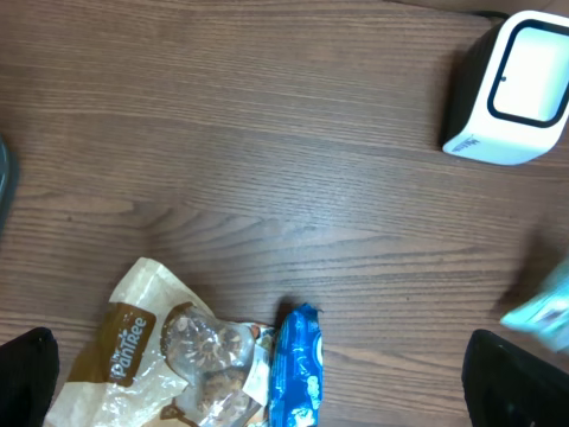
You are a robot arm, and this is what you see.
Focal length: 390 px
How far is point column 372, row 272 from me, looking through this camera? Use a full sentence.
Point column 372, row 272 appears at a camera distance of 0.41 metres.
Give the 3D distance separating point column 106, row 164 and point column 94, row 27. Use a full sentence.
The distance of point column 106, row 164 from point column 94, row 27 is about 0.15 metres.
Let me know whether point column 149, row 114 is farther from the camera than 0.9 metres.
no
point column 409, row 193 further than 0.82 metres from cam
no
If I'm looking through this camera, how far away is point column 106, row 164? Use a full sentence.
Point column 106, row 164 lies at roughly 0.38 metres from the camera.
